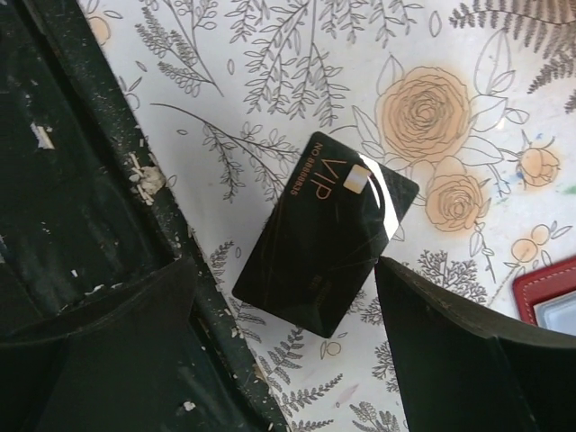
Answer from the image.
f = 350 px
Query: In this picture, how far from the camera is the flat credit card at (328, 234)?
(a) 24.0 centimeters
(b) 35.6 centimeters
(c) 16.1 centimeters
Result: c
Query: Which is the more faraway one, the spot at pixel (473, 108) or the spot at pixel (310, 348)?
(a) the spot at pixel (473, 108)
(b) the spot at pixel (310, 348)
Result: b
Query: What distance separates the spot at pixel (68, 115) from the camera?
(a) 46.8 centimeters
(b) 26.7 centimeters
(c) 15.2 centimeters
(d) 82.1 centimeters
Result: c
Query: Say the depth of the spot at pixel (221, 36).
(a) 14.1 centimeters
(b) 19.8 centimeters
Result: a
